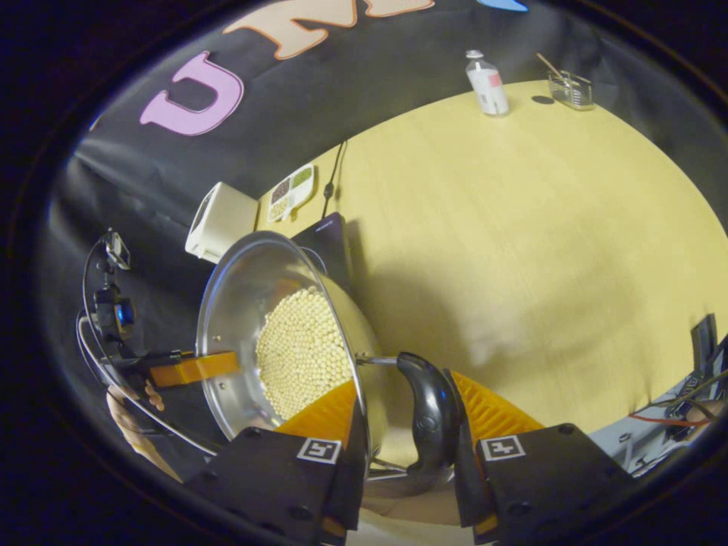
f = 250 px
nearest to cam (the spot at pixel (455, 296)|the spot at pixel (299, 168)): spot at pixel (455, 296)
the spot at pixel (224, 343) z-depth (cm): 26.5
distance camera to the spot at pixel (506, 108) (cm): 31.3
